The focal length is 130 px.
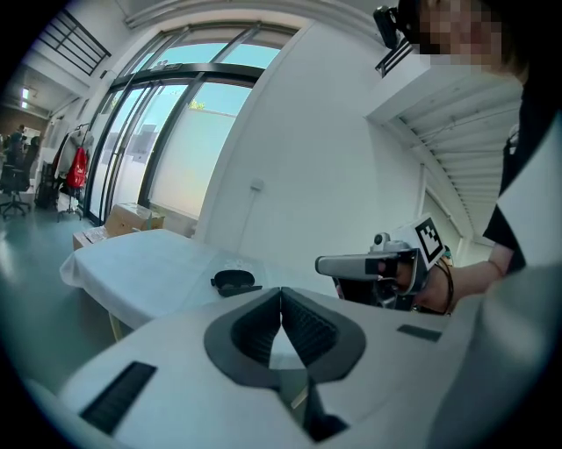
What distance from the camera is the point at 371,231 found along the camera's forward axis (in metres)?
1.17

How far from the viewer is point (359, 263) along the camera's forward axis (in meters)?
0.14

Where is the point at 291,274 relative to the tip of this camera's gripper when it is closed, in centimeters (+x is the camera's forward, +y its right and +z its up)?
(66.5, 5.9, -25.3)

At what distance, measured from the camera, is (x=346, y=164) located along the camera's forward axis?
3.560 ft

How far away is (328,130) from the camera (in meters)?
1.04

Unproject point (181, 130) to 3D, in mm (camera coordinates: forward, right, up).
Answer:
(1170, -1197, 1128)

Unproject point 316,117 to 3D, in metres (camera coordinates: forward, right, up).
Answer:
(1.020, 0.331, 0.988)

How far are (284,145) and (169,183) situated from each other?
1.36 metres

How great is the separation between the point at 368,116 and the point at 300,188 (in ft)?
3.93

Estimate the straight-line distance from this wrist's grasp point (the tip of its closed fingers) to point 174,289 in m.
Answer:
0.43

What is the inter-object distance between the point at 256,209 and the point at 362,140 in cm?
124.6

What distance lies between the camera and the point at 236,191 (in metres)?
1.01

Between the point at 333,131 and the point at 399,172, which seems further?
the point at 399,172

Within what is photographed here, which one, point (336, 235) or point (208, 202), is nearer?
point (208, 202)

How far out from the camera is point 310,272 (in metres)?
1.13

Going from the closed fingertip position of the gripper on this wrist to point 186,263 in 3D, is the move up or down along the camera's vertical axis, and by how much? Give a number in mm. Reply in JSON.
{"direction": "down", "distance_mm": 119}

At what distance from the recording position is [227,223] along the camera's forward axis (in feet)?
3.36

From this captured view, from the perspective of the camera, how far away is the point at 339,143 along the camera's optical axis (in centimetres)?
106.3

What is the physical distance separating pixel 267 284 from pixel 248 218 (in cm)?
60.4

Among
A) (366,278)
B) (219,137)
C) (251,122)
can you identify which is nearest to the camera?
(366,278)

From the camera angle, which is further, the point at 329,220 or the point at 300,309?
the point at 329,220

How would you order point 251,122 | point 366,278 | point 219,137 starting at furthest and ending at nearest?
point 219,137 → point 251,122 → point 366,278

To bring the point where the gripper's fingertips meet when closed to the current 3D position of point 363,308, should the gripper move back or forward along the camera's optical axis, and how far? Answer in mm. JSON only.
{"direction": "back", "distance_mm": 52}

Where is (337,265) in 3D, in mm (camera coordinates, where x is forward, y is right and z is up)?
(152, 70, -51)

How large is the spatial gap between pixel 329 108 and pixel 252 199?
3.910 ft

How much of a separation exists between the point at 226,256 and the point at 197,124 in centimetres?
159.1

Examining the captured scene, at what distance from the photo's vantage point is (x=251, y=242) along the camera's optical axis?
1.06 meters
